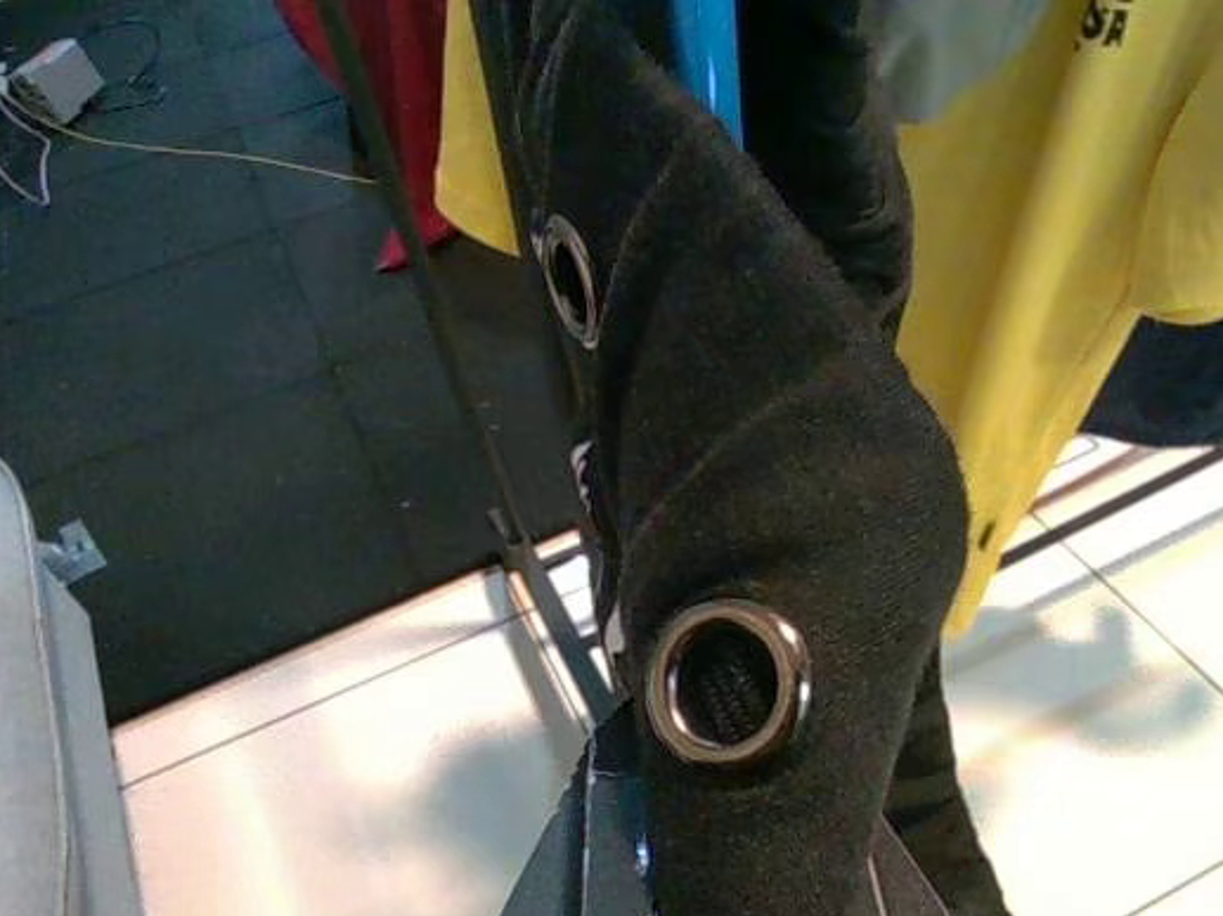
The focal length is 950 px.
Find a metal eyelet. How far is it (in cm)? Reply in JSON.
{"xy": [720, 616], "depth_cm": 6.7}
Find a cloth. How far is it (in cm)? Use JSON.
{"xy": [777, 472], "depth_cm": 6.9}
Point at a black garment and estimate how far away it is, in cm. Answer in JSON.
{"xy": [1181, 389], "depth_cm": 62.0}
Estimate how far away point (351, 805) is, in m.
0.840
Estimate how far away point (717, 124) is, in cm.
7.8
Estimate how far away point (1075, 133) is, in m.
0.408
